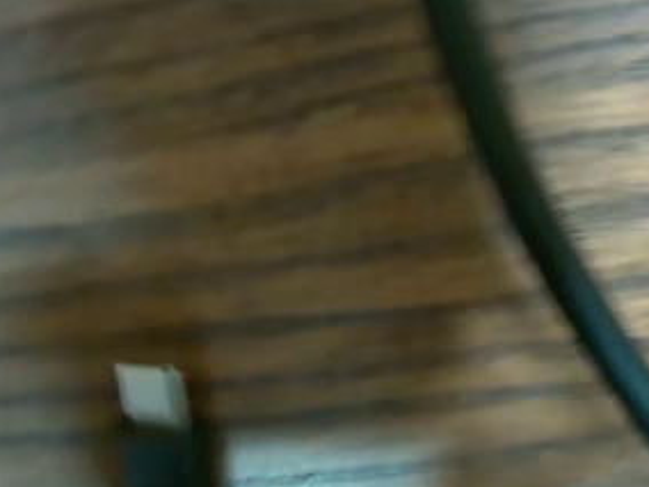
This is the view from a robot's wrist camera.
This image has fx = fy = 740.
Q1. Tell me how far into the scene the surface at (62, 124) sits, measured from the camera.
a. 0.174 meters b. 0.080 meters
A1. b.

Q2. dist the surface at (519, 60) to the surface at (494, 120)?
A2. 0.007 meters

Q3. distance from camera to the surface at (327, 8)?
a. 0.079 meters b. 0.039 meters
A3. a.

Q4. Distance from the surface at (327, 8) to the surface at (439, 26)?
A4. 0.012 meters

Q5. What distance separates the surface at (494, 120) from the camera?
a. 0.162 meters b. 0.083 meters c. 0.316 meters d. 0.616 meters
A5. b.

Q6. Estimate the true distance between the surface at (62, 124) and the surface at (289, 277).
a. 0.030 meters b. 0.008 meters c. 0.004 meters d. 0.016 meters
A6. a.

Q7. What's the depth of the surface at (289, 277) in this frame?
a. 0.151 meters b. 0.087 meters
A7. b.

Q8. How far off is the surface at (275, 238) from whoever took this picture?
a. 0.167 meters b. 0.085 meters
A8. b.

